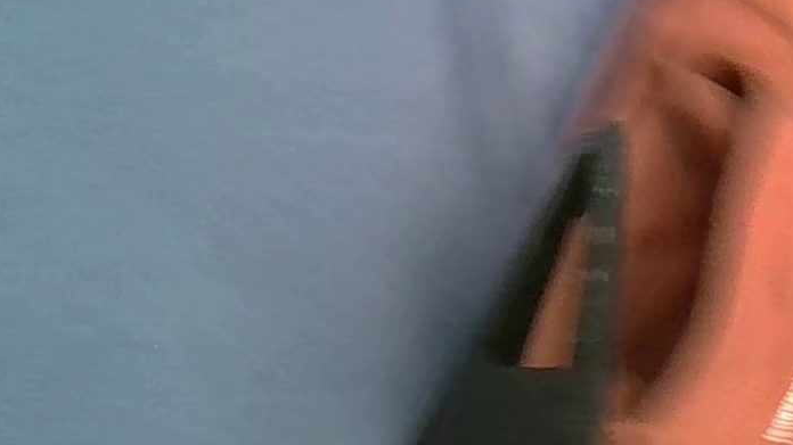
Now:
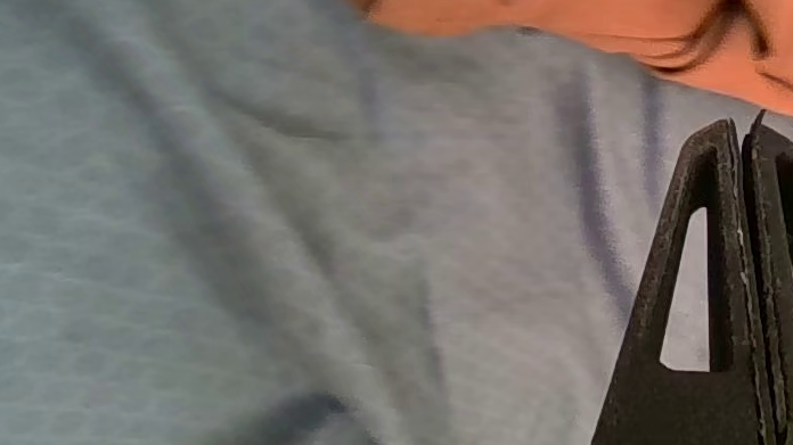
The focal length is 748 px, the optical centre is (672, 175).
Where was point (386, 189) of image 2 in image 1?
out of view
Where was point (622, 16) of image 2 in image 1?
out of view
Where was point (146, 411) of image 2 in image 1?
out of view
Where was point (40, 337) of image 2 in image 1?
out of view
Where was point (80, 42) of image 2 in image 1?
out of view
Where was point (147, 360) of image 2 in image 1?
out of view
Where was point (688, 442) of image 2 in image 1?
on the gripper
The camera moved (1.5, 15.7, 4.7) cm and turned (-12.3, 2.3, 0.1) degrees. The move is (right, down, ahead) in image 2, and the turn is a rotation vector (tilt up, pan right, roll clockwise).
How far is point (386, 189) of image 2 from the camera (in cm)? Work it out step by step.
In image 1: out of view, so can't triangulate
Depth ≈ 20.4 cm
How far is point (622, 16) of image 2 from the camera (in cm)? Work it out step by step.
In image 1: out of view, so can't triangulate
Depth ≈ 22.3 cm
